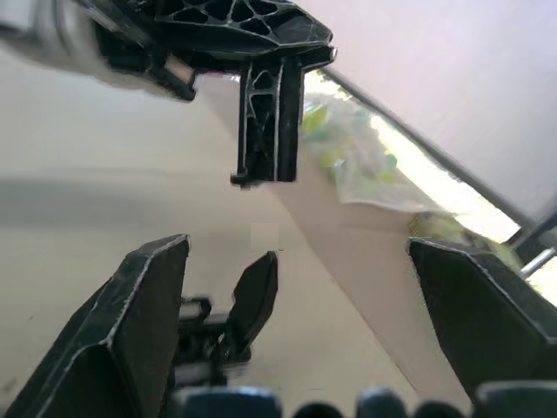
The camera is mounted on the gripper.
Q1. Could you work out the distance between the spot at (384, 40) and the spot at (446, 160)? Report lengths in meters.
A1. About 0.379 meters.

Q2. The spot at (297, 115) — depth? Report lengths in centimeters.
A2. 14.6 centimeters or so.

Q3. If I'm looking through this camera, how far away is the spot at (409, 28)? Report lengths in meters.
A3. Depth: 0.899 meters.

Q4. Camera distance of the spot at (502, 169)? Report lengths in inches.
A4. Its depth is about 31.1 inches.

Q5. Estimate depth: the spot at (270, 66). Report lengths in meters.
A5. 0.145 meters, roughly.

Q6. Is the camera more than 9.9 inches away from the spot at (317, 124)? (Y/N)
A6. Y

